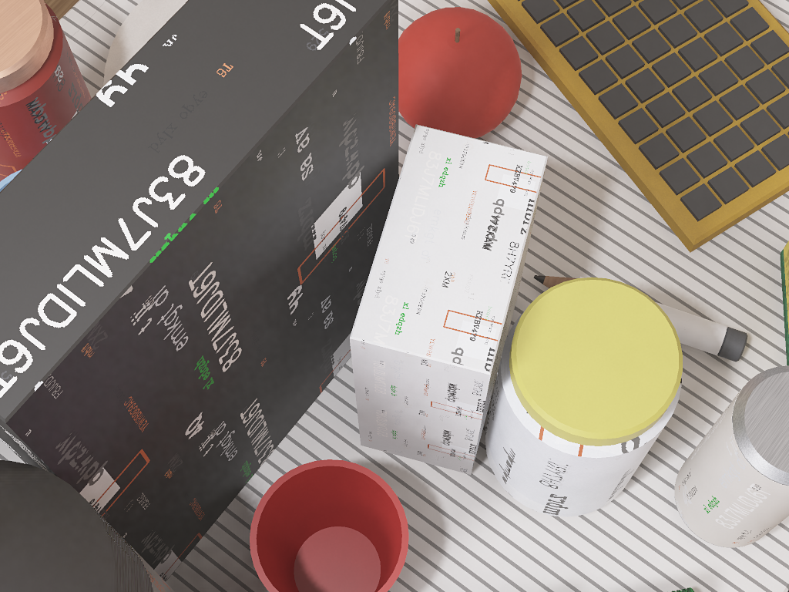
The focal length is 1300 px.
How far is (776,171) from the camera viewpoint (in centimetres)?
72.0

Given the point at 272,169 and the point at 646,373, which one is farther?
the point at 646,373

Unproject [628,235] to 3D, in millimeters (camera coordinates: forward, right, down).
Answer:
(724, 130, -34)

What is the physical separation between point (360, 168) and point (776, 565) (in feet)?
1.005

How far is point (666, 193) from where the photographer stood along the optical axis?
0.718 meters

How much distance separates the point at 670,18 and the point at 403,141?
0.569 feet

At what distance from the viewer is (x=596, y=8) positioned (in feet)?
2.495

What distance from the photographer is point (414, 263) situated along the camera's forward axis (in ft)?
1.776

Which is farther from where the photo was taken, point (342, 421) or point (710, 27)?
point (710, 27)

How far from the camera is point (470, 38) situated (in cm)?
69.3

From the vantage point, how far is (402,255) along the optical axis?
0.543 metres

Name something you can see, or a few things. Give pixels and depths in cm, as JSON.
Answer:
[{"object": "jar", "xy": [582, 395], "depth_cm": 54.3}, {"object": "box", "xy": [442, 296], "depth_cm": 53.6}]

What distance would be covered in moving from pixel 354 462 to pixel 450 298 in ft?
0.557

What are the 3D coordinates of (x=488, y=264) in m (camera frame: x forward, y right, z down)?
(0.541, 0.039, -0.013)

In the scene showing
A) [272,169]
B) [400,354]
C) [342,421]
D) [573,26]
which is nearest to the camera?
[272,169]

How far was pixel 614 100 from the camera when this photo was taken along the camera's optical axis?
0.737m

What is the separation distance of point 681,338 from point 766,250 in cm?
7.9

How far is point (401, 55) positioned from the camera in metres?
0.703
